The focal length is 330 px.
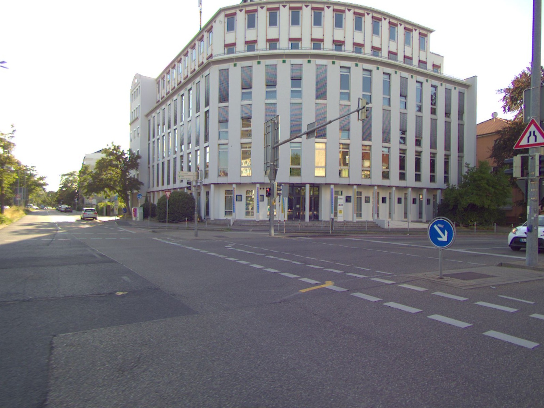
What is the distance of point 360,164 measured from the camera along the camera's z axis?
39823 mm

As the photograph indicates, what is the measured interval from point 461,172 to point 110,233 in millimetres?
33884

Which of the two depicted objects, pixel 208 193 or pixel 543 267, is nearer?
pixel 543 267

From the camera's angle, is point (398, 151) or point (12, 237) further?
point (398, 151)

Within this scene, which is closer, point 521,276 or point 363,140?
point 521,276

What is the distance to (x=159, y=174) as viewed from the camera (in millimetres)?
46810

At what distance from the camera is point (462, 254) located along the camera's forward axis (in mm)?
11968

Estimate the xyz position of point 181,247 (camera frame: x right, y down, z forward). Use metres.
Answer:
(-3.30, 1.52, 11.95)

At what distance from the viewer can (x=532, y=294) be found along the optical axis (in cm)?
635

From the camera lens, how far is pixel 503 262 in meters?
9.73

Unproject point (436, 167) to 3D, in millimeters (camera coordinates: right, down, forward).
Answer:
(18449, -3903, 38796)

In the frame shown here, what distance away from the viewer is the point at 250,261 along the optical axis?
9018 mm

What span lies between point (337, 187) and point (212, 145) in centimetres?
1333

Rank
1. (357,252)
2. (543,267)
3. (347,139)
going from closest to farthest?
1. (543,267)
2. (357,252)
3. (347,139)

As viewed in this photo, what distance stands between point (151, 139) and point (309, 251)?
148 ft

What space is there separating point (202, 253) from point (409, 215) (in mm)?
33393

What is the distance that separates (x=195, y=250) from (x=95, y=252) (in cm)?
308

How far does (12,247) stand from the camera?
10909mm

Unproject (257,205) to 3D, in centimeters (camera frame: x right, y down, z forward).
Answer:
(-148, 14, 3390)

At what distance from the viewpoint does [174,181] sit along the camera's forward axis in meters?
41.9

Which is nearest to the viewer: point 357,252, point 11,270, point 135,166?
point 11,270

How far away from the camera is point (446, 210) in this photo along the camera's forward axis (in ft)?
118

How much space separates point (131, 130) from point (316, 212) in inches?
1481
